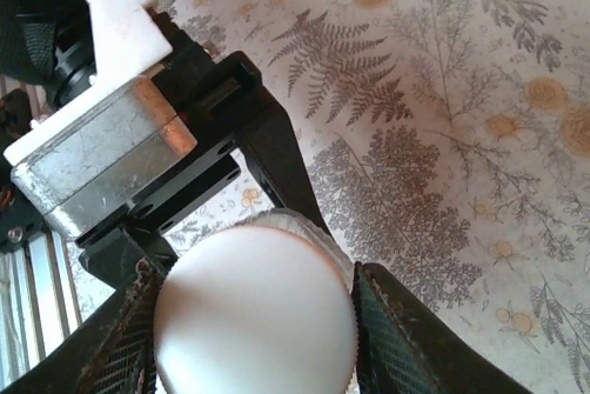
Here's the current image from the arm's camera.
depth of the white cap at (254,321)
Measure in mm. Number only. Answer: 83
